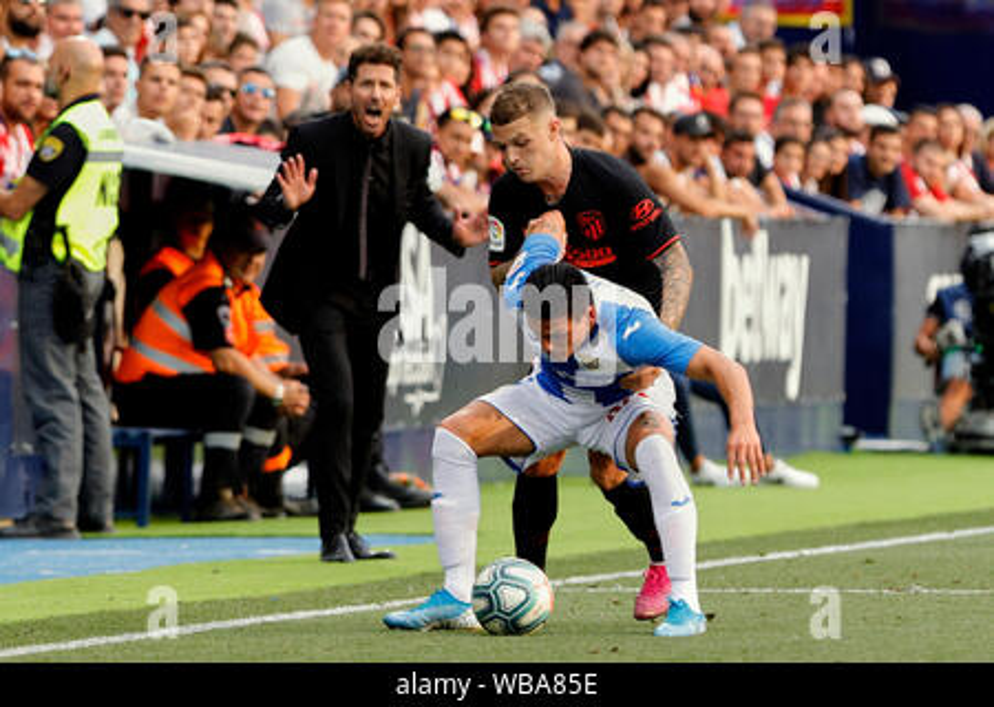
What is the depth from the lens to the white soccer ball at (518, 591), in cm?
1746.9
